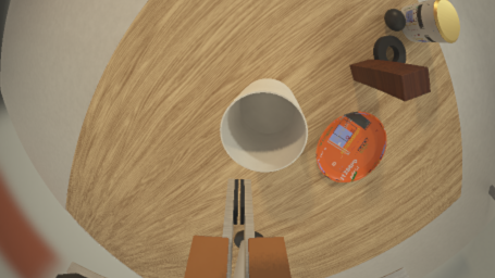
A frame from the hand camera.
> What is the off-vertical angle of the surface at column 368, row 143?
about 90°
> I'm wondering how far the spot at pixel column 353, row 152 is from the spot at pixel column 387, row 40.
about 23.1 centimetres
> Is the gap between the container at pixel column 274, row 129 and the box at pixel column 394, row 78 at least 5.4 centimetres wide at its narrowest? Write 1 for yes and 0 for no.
1
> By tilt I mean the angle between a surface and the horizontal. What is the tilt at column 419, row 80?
about 0°
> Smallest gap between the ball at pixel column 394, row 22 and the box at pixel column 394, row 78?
about 7.2 centimetres
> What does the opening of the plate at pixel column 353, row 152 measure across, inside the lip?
about 15.4 centimetres
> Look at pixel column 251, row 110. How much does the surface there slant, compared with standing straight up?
about 90°
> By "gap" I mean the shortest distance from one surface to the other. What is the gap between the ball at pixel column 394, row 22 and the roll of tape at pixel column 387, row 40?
about 1.0 centimetres
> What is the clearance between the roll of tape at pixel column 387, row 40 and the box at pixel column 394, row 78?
about 1.0 centimetres
